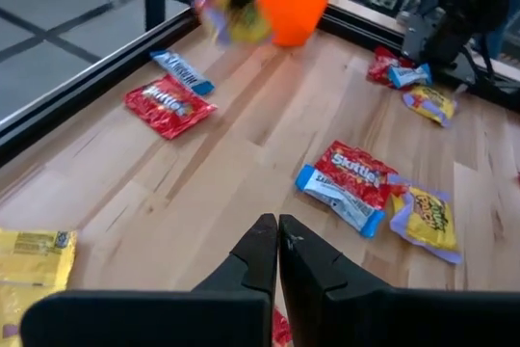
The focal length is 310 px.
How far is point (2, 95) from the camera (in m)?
1.429
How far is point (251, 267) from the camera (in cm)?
6.7
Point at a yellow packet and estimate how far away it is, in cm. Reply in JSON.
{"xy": [425, 100], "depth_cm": 45.2}
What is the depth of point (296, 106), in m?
0.405
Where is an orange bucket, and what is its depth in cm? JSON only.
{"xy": [292, 14], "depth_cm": 45.5}
